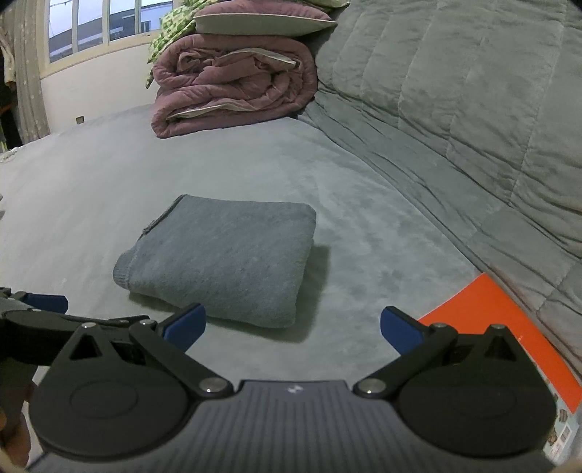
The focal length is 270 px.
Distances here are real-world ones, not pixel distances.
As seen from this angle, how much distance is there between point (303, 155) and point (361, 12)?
47.0cm

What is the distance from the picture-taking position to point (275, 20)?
56.8cm

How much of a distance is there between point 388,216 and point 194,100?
0.615 m

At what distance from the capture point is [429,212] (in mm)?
362

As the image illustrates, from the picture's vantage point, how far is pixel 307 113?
0.756 m

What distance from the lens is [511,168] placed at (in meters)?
0.260

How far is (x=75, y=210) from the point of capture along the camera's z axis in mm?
387

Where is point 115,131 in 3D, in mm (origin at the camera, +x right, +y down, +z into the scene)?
(-641, -397, 765)

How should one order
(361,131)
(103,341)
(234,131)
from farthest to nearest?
(234,131)
(361,131)
(103,341)

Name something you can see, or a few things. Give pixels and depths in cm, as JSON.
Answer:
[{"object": "comforter", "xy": [232, 87], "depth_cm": 67.6}, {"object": "bed", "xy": [363, 218], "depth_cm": 36.4}, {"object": "orange book", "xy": [483, 312], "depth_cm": 23.4}, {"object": "pillow", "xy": [262, 20], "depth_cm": 55.6}]

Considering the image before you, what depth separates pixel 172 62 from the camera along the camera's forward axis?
597mm

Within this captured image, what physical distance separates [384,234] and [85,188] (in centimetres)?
58.5

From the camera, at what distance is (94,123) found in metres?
0.925

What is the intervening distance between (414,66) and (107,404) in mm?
571

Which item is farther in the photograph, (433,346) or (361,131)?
(361,131)

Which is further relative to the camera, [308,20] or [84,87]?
[84,87]

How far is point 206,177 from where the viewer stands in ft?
1.519

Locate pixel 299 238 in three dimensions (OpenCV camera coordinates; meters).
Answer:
(0.006, -0.003, 0.261)
